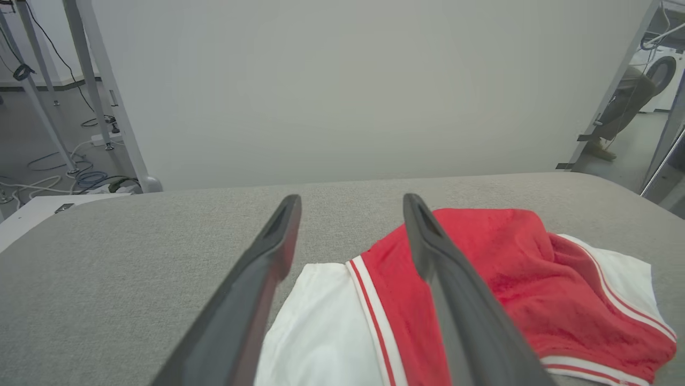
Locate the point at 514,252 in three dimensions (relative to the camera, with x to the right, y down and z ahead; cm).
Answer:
(15.8, 6.3, 23.3)

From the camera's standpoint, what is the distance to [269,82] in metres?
0.57

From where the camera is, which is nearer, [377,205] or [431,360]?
[431,360]

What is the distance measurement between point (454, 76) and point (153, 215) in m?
0.65

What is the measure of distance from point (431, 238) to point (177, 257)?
0.990 ft

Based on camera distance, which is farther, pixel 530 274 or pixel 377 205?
pixel 377 205

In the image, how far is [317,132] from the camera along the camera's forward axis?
64.2 centimetres

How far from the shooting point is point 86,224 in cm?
34.0

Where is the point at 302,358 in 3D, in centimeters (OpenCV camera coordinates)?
(-3.1, 14.1, 20.7)

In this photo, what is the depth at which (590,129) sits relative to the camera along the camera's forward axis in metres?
0.72

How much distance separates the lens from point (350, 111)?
0.62 m

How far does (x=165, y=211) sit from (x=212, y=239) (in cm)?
10.8

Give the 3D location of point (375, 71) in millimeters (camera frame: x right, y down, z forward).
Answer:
(79, -249, 578)

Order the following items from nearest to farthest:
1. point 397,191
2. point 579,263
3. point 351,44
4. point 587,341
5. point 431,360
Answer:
point 431,360 < point 587,341 < point 579,263 < point 397,191 < point 351,44

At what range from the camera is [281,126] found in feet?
2.05

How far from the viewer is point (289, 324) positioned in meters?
0.23

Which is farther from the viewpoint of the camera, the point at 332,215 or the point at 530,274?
the point at 332,215

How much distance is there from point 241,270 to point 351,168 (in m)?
0.64

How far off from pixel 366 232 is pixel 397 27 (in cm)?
44.3

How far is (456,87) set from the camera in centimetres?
61.6

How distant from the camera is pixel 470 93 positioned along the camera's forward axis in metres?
0.63

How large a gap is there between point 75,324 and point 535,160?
99.9 cm

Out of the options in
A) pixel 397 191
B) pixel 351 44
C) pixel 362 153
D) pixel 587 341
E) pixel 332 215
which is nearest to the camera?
pixel 587 341
